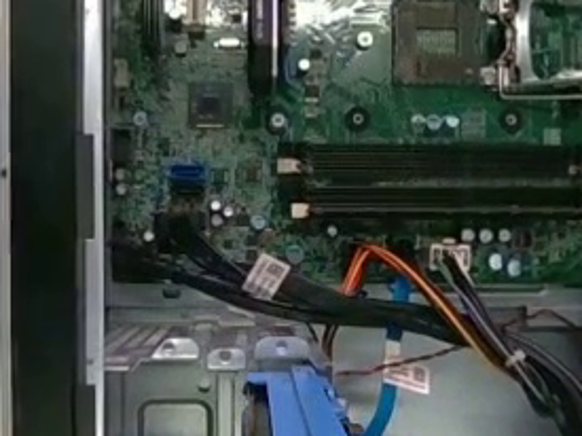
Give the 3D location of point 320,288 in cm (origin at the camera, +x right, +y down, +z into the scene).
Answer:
(1.2, 2.9, 34.0)

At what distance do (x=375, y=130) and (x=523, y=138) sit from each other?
73mm

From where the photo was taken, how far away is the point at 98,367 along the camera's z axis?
0.254 metres

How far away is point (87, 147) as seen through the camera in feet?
0.830

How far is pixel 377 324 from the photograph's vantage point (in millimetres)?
359

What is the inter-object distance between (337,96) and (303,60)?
0.078 feet

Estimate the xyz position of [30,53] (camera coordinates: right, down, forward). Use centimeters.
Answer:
(-7.7, -4.8, 24.8)

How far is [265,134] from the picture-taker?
0.409 meters

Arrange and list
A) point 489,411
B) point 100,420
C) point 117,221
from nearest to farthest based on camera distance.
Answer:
1. point 100,420
2. point 117,221
3. point 489,411

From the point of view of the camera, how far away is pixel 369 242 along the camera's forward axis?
40.2 cm

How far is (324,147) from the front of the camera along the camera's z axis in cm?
40.3

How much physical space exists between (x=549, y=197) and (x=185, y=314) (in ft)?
0.604

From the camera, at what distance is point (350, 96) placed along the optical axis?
412mm

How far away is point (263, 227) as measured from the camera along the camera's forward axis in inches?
15.94

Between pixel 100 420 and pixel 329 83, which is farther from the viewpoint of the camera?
pixel 329 83

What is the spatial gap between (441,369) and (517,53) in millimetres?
160

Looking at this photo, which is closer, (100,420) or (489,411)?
(100,420)

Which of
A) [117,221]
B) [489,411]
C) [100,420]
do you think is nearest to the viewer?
[100,420]

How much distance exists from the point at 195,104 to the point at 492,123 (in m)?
0.144

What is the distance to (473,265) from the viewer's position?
0.408 m

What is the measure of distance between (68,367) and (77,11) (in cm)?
10.6

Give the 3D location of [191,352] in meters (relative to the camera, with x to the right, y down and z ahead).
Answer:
(-0.032, 0.043, 0.268)

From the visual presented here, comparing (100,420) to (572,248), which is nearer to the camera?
(100,420)
